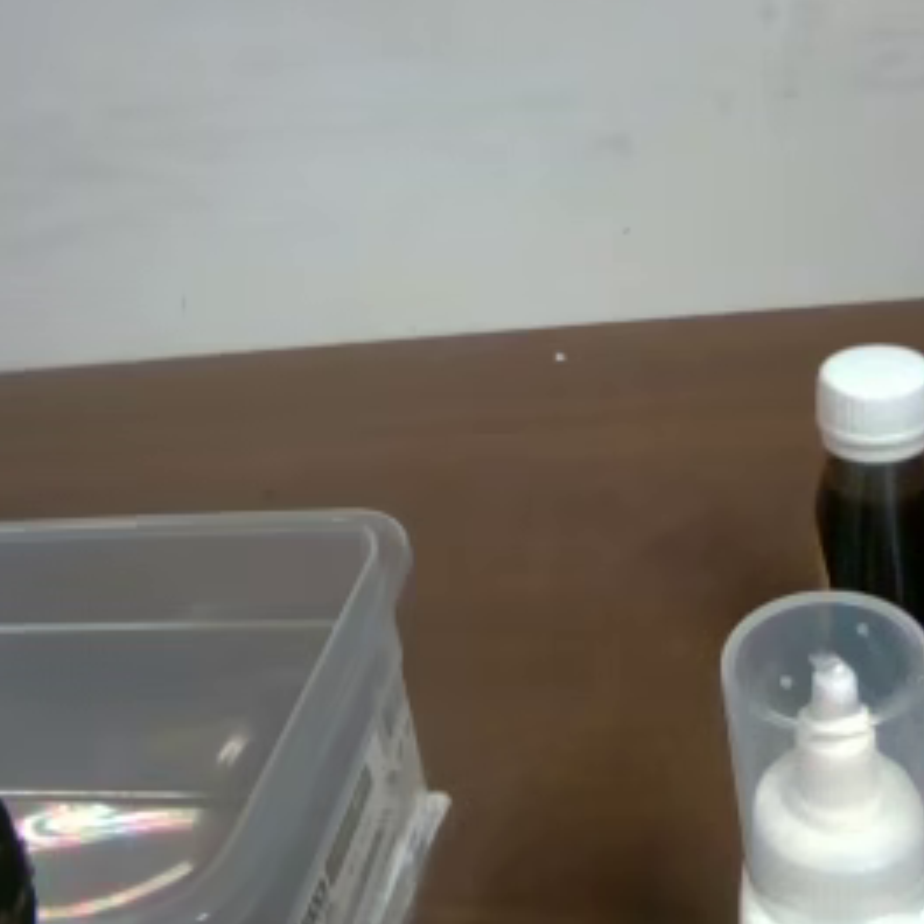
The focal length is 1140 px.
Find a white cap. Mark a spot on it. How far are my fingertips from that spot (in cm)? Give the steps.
Where the fingertips would meet: pixel (571, 861), depth ≈ 9.5 cm
White cap: pixel (876, 379), depth ≈ 29.3 cm
Ahead = object depth - fingertip depth = 29.3 - 9.5 = 19.8 cm
Right of the fingertips ≈ 7.8 cm
Down from the fingertips ≈ -5.1 cm
Straight-line distance = sqrt(ahead^2 + right^2 + down^2) = sqrt(19.8^2 + 7.8^2 + (-5.1)^2) = 21.9 cm
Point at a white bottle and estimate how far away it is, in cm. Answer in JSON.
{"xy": [831, 656], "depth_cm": 15.8}
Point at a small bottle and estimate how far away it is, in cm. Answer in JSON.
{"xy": [876, 505], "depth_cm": 30.0}
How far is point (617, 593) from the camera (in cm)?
41.6
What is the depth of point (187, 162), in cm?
63.6
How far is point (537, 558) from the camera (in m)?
0.442
